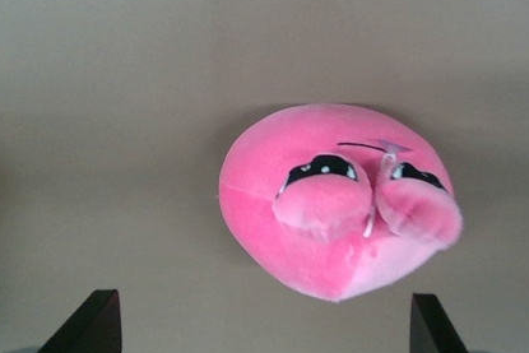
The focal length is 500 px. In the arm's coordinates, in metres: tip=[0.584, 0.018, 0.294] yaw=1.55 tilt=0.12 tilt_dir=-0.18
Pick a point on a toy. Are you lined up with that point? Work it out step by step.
Toy: at (335, 196)
Going straight down, the gripper lands at: (287, 170)
Error right in the image ~ 0.027 m
Error up in the image ~ -0.002 m
Image right, in the arm's axes = (cos(yaw), sin(yaw)) = (cos(1.55), sin(1.55)) = (0.021, 1.000)
Image up, in the arm's axes = (-sin(yaw), cos(yaw)) = (-1.000, 0.021)
Move = error right * image right + error up * image up = 0.027 * (0.021, 1.000) + (-0.002) * (-1.000, 0.021) = (0.003, 0.027) m
Target = tip + move = (0.584, 0.018) + (0.003, 0.027) = (0.587, 0.045) m
Distance to move = sqrt(0.003**2 + 0.027**2) = 0.027 m
Lined up (within 0.02 m)? 0.027 >= 0.02, so no
